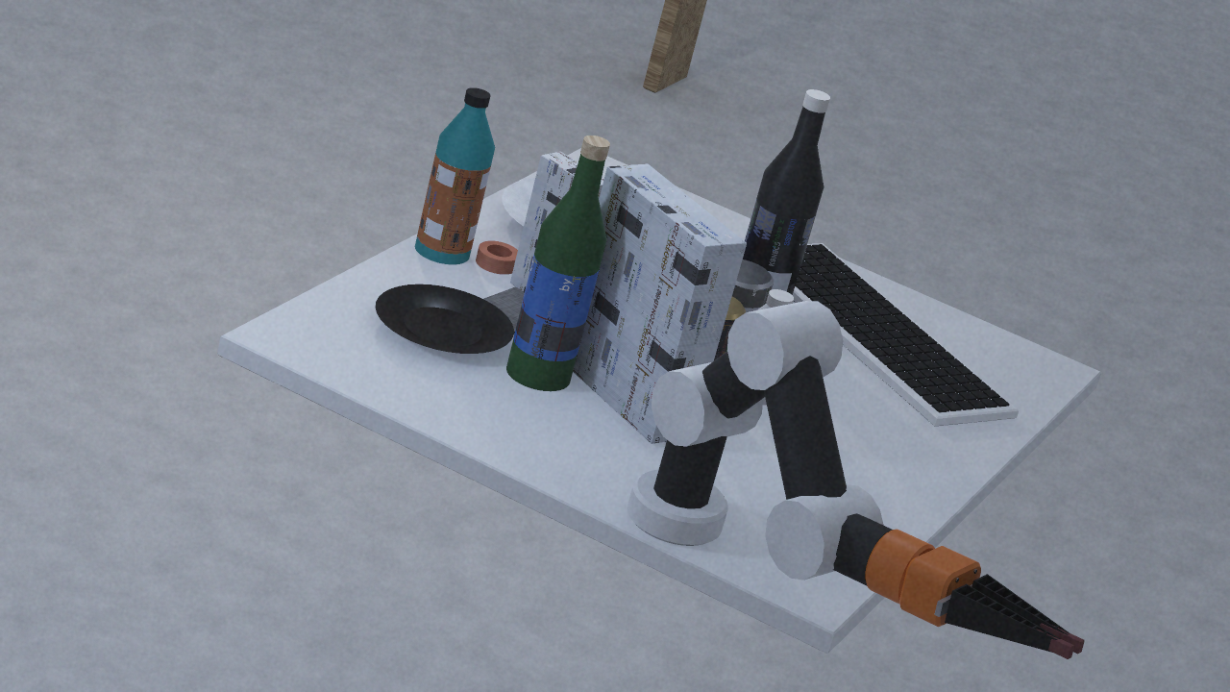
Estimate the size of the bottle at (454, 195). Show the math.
Physical span ≈ 22.5 cm
Edges: (439, 263), (479, 88)
Span in pixels = √((479 − 439)² + (263 − 88)²) = 180 px
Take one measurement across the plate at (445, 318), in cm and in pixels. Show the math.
Physical span ≈ 16.4 cm
Edges: (376, 303), (513, 334)
Span in pixels = √((513 − 376)² + (334 − 303)²) = 140 px
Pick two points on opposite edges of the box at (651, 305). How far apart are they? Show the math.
Physical span ≈ 26.8 cm
Edges: (623, 417), (680, 190)
Span in pixels = √((680 − 623)² + (417 − 190)²) = 234 px
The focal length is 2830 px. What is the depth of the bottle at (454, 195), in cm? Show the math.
Distance from the camera = focal length × physical span / span in pixels = 2830 × 22.5 / 180 = 353.8 cm
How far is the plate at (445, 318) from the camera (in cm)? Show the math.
Distance from the camera = focal length × physical span / span in pixels = 2830 × 16.4 / 140 = 331.5 cm
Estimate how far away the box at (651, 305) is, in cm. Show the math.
Distance from the camera = focal length × physical span / span in pixels = 2830 × 26.8 / 234 = 324.1 cm
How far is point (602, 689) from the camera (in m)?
3.967
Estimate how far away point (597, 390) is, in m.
3.258
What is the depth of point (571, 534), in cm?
431.9
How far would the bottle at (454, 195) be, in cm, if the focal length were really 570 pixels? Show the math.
Distance from the camera = focal length × physical span / span in pixels = 570 × 22.5 / 180 = 71.2 cm
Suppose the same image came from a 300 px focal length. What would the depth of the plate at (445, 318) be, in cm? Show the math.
Distance from the camera = focal length × physical span / span in pixels = 300 × 16.4 / 140 = 35.1 cm
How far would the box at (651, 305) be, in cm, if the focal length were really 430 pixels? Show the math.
Distance from the camera = focal length × physical span / span in pixels = 430 × 26.8 / 234 = 49.2 cm
